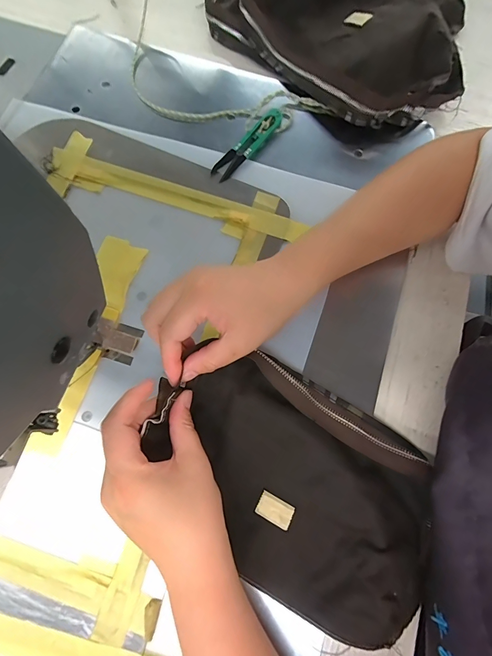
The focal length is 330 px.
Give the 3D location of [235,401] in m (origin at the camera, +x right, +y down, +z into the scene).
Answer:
(-0.008, 0.059, 0.264)

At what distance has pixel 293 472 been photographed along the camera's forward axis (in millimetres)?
263

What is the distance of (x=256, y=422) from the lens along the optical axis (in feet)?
0.864

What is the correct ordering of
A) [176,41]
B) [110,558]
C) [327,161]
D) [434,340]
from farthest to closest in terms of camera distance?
[176,41] → [327,161] → [434,340] → [110,558]

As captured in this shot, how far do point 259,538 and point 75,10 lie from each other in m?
0.655

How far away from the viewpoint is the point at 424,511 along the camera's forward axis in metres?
0.274

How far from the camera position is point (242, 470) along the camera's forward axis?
10.41 inches

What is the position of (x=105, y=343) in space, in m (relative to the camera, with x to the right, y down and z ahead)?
(-0.127, 0.014, 0.295)

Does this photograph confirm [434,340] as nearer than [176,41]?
Yes

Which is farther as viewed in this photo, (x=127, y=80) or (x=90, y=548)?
(x=127, y=80)

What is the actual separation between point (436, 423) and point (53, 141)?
0.482m

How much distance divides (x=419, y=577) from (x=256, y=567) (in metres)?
0.122

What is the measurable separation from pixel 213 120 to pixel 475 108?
1.036 ft

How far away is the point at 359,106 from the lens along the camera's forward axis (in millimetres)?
344

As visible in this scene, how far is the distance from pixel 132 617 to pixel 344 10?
0.656 metres

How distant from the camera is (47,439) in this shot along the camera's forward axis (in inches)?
10.64

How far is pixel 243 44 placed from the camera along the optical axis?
40.4 centimetres

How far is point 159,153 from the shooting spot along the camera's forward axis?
354mm

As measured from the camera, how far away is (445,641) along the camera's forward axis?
20.7cm

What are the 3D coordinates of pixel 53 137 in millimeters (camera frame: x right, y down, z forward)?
(-210, -207, 356)

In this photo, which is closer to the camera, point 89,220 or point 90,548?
point 90,548

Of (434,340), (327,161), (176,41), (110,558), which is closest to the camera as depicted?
(110,558)

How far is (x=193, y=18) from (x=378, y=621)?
67.3cm
